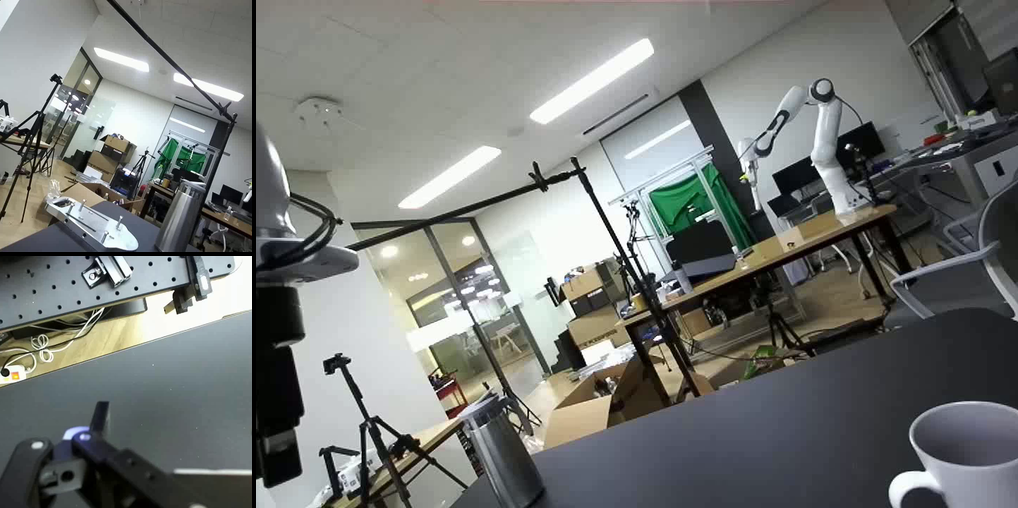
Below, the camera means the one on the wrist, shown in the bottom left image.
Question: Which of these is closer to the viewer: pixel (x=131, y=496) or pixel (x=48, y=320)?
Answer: Pixel (x=131, y=496).

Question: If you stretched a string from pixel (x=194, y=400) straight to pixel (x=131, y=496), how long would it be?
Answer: Approx. 0.455m.

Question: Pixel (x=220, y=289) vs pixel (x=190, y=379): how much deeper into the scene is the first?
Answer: Approx. 0.824m.

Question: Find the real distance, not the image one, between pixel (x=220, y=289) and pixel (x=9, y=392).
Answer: Approx. 1.188m.

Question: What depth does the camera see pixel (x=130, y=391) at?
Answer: Approx. 0.511m.

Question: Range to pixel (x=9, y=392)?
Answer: Approx. 0.501m.

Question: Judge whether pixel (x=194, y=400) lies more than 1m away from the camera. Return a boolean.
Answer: False

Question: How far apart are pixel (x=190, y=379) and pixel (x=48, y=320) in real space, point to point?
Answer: Approx. 0.278m.

